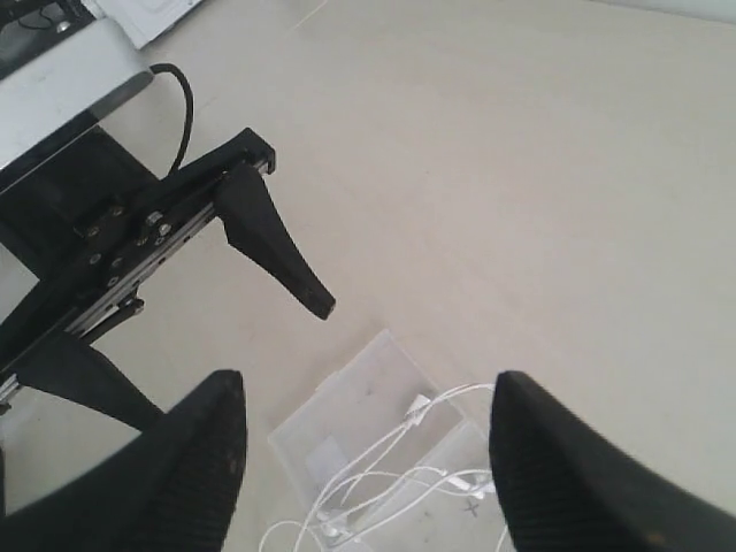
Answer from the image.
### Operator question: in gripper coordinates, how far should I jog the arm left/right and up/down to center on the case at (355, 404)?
The gripper should go 0.2 in to the left and 6.3 in down.

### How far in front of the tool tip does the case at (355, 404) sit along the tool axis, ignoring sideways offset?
About 9.1 in, forward only.

